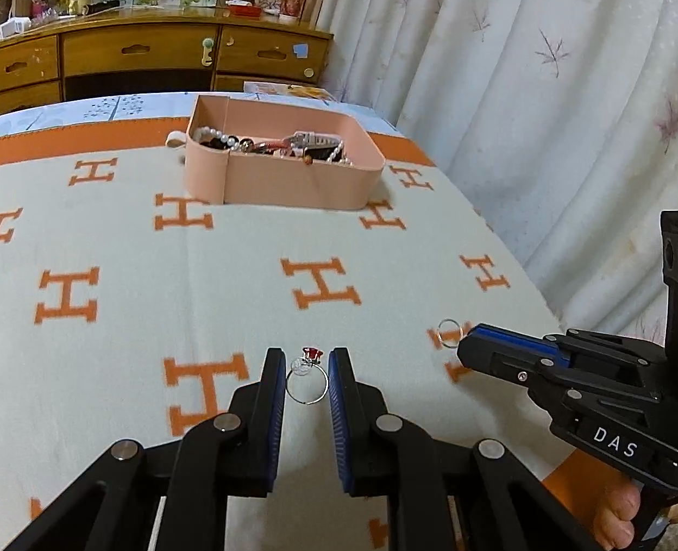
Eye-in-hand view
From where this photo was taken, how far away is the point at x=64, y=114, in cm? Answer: roughly 29.1 cm
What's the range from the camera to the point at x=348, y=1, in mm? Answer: roughly 792 mm
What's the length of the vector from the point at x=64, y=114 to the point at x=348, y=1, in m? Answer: roughly 0.913 m
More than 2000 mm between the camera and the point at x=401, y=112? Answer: no
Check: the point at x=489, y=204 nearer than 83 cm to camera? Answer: yes
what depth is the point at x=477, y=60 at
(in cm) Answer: roughly 48.7 cm
